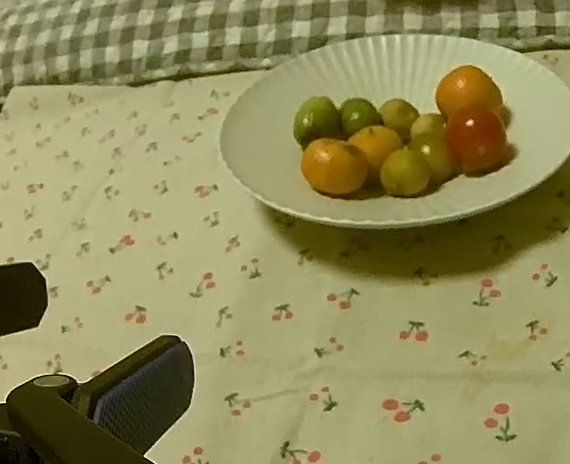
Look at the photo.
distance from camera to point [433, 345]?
288 millimetres
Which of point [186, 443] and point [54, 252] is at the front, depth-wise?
Point [186, 443]
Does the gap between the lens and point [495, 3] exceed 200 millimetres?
Yep
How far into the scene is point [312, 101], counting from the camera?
396 millimetres
